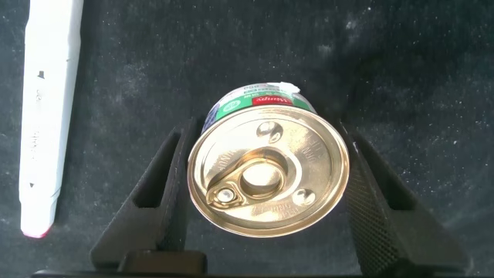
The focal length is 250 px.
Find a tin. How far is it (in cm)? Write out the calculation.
Location: (268, 170)
Edge pixels: (211, 109), (314, 222)
Span in pixels = √((314 - 211)² + (222 - 109)²) = 153 px
True span ≈ 7.3 cm
Depth = focal length × true span / span in pixels = 250 × 7.3 / 153 = 11.9 cm
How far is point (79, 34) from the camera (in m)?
0.100
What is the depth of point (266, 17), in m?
0.099
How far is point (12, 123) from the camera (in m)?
0.123
